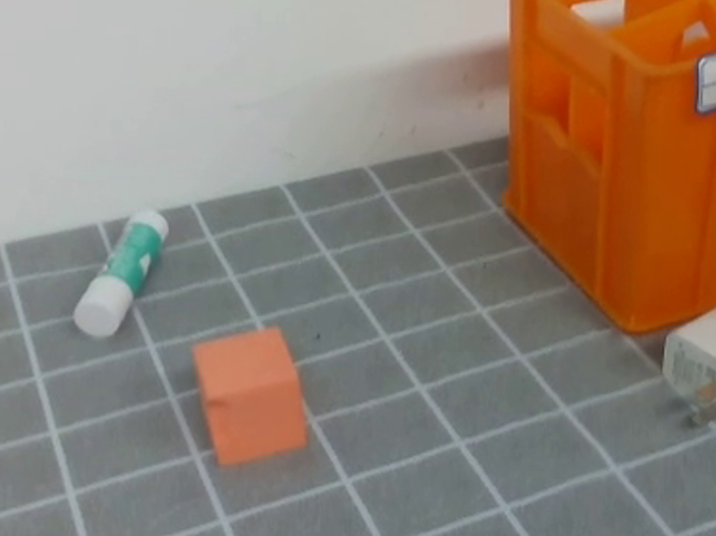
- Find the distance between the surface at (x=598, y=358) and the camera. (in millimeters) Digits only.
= 530
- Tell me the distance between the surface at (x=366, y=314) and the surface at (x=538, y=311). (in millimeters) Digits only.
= 85
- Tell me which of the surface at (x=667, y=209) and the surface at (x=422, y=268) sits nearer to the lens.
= surface at (x=667, y=209)
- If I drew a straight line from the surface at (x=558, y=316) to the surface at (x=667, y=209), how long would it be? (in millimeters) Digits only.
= 79
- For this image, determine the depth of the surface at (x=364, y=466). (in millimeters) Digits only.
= 481
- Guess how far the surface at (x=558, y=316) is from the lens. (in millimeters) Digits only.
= 558
